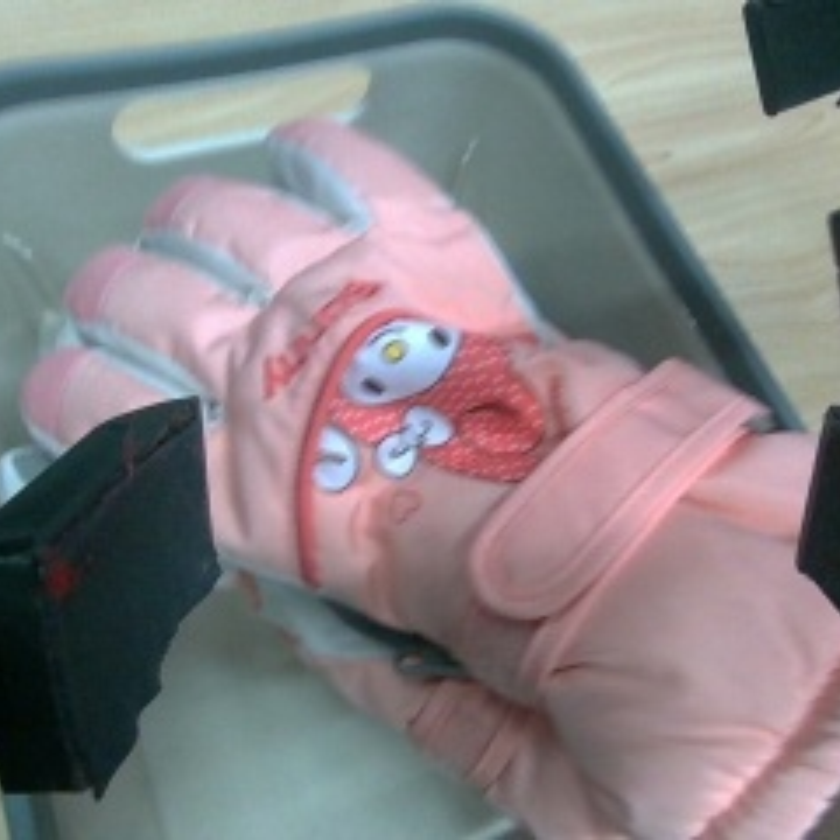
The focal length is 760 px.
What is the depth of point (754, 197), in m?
0.35
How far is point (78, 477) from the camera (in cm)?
7.6
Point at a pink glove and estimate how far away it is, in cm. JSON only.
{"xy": [533, 498], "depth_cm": 14.0}
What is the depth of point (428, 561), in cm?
14.4
